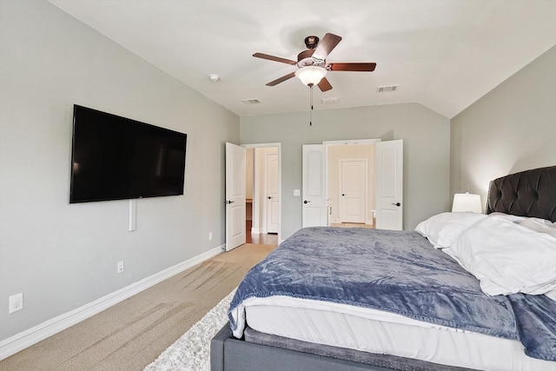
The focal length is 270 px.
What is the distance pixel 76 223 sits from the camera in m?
2.46

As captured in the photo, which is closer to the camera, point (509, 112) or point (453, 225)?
point (453, 225)

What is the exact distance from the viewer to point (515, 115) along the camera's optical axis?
2645mm

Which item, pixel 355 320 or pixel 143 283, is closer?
pixel 355 320

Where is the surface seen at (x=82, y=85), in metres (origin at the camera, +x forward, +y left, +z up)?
(2.50, 1.82, 0.93)

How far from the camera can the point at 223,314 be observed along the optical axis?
2.48 meters

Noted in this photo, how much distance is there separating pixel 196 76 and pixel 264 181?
3673mm

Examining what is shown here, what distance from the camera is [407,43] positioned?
279cm

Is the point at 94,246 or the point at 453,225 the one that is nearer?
the point at 453,225

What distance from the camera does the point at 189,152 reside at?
13.1 feet

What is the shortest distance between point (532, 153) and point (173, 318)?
3.55m

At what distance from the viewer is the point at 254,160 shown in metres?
6.81

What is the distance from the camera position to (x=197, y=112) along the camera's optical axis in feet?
13.8

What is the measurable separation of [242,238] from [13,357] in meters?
3.77

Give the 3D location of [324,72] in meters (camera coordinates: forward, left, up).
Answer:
(2.61, -0.45, 1.10)

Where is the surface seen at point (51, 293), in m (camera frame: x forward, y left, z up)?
(2.25, 1.89, -0.90)

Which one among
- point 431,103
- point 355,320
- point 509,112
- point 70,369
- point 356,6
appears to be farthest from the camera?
point 431,103

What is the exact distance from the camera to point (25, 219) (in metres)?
2.08

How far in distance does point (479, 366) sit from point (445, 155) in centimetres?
408

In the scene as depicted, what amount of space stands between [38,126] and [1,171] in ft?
1.45

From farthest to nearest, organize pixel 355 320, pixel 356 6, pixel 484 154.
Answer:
1. pixel 484 154
2. pixel 356 6
3. pixel 355 320

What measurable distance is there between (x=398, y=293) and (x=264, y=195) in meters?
5.69

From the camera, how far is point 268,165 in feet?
22.9
